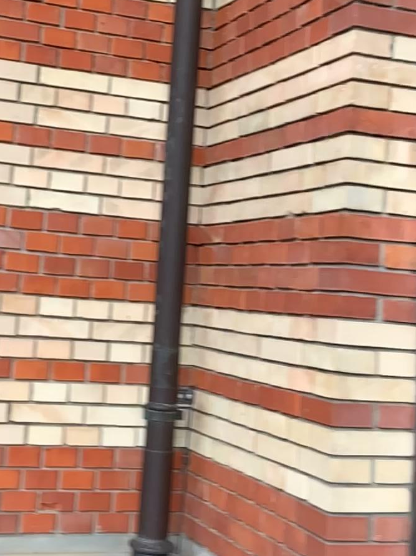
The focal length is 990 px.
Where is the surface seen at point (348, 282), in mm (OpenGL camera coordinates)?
(379, -8, -2740)

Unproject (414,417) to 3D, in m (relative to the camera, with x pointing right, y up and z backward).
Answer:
(0.54, -0.37, -2.74)

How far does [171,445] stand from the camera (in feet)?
11.2

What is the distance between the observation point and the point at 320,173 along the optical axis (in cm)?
280

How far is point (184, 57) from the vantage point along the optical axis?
3.37 meters

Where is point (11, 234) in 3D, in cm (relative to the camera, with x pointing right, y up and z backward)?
(-66, 14, -330)

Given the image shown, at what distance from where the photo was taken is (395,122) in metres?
2.69

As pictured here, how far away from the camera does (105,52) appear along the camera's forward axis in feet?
11.1

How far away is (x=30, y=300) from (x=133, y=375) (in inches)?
17.3

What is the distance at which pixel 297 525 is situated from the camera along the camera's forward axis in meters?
2.76

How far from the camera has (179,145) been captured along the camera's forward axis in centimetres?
333

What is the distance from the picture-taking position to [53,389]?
3348 millimetres

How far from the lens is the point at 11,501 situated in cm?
329
